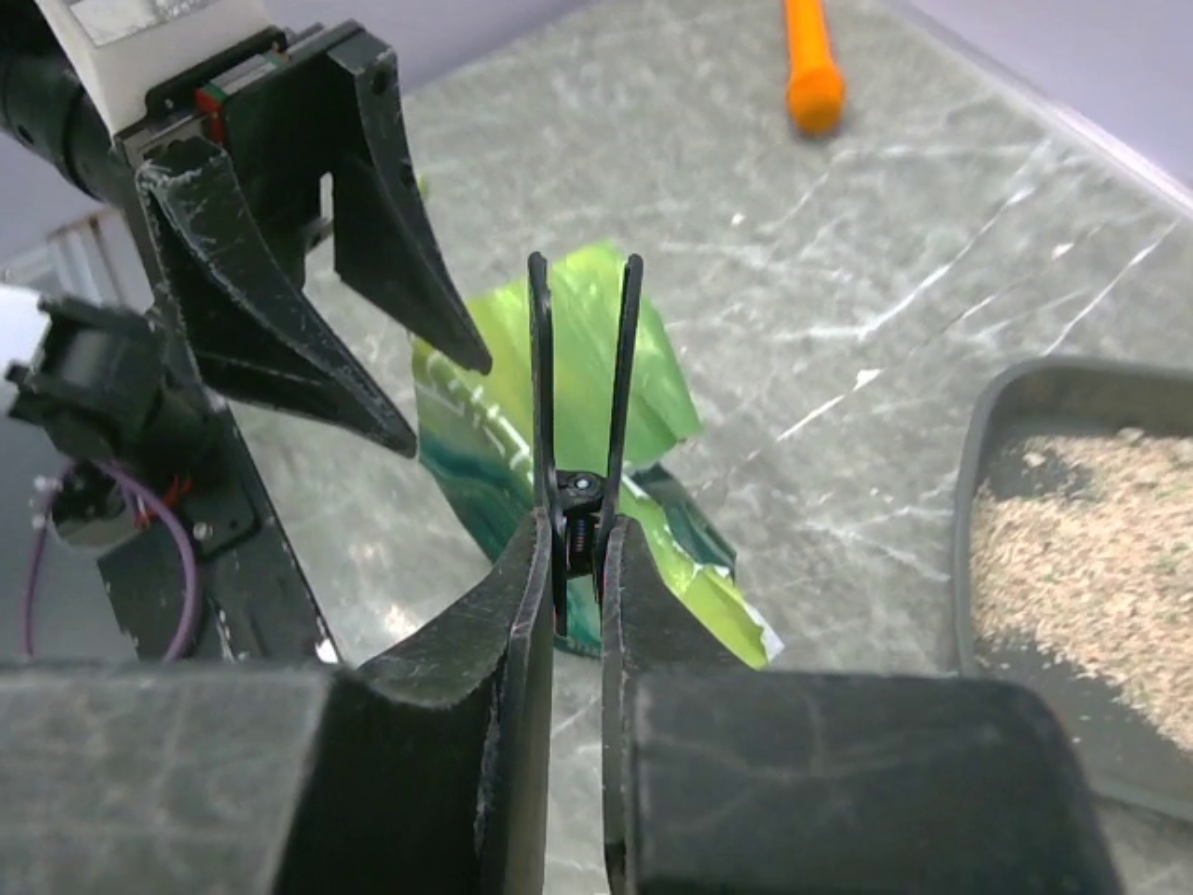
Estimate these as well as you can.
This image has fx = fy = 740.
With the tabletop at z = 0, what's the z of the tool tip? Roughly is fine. 338 mm
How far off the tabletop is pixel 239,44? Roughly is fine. 354 mm
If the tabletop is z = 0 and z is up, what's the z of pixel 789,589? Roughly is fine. 0 mm
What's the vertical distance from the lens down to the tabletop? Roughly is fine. 479 mm
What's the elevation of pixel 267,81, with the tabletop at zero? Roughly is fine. 348 mm
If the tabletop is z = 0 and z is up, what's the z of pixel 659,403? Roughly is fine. 156 mm
